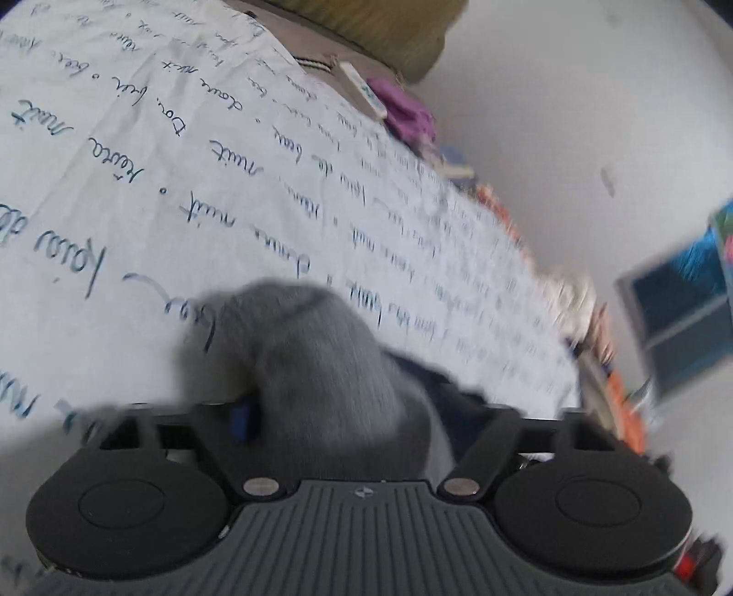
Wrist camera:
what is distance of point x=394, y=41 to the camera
114.8 cm
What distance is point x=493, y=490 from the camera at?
6.3 cm
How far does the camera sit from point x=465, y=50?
152.5 cm
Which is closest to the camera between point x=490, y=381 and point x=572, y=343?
point x=490, y=381
